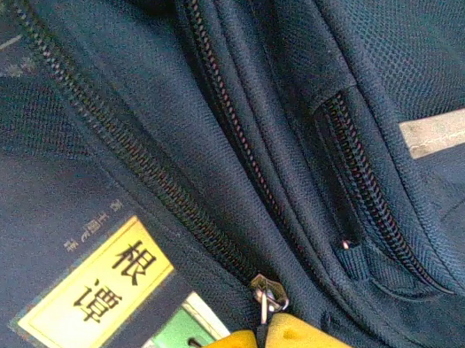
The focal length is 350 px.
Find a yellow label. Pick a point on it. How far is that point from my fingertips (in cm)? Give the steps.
Where the fingertips would meet: at (261, 337), depth ≈ 9.4 cm
Yellow label: at (97, 292), depth ≈ 14.5 cm
Ahead = object depth − fingertip depth = 14.5 − 9.4 = 5.1 cm
Right of the fingertips ≈ -6.8 cm
Down from the fingertips ≈ 0.0 cm
Straight-line distance = √(ahead² + right² + down²) = √(5.1² + (-6.8)² + 0.0²) = 8.5 cm
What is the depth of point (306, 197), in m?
0.10
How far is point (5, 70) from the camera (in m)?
0.12
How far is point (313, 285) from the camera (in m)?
0.11
